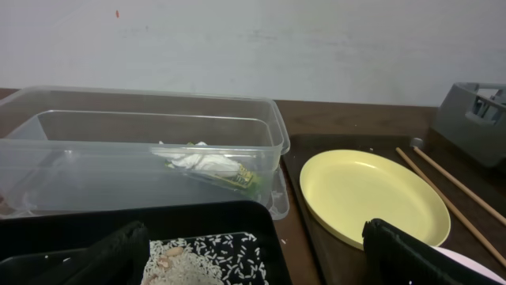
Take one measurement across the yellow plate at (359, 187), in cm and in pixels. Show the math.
Physical size ~ 17.4 cm
Opposite edges: (306, 201), (438, 195)
Apparent size = sqrt((438 - 306)**2 + (201 - 195)**2) = 132 px
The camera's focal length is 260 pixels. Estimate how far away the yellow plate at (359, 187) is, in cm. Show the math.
Distance = focal length * physical size / apparent size = 260 * 17.4 / 132 = 34.3 cm
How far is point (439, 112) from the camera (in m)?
0.55
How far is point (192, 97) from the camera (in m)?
0.35
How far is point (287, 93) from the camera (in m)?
0.61
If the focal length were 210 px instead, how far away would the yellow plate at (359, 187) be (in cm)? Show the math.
Distance = focal length * physical size / apparent size = 210 * 17.4 / 132 = 27.7 cm
